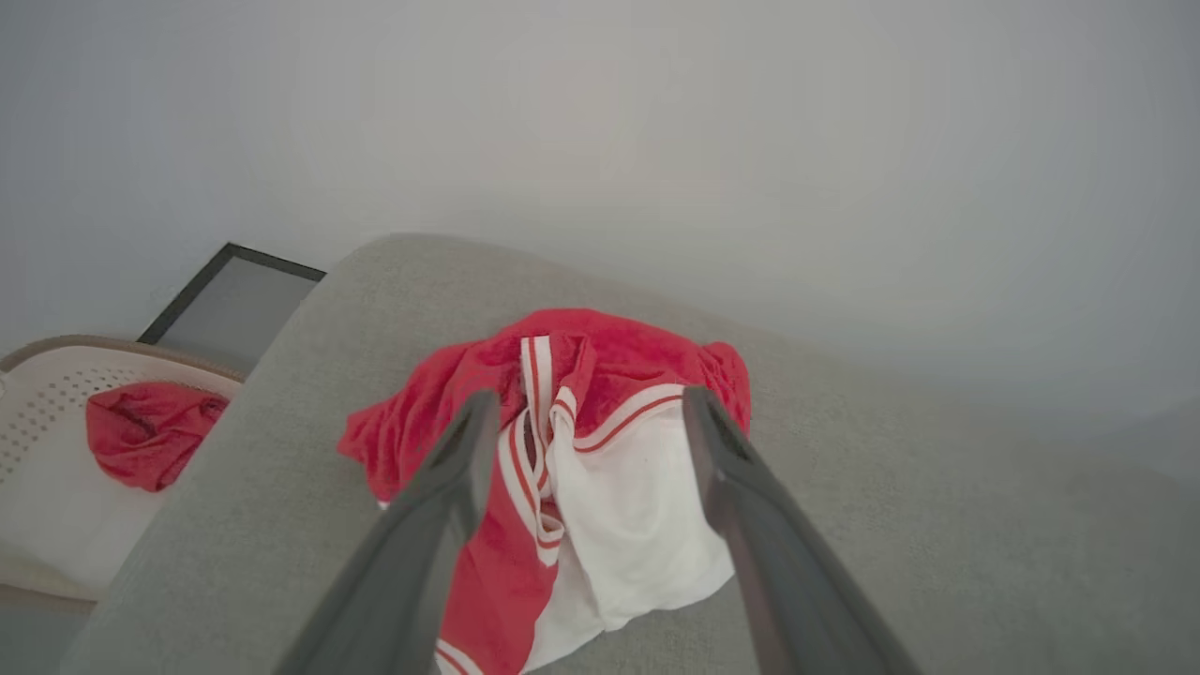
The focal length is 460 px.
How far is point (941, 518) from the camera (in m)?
0.31
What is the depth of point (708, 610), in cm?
25.2
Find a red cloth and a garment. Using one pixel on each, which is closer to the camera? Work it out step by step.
Red cloth: at (152, 418), depth ~ 46.0 cm
Garment: at (593, 549), depth ~ 20.6 cm
Compare the depths: 20.6 < 46.0
Closer: garment
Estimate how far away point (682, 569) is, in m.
0.22
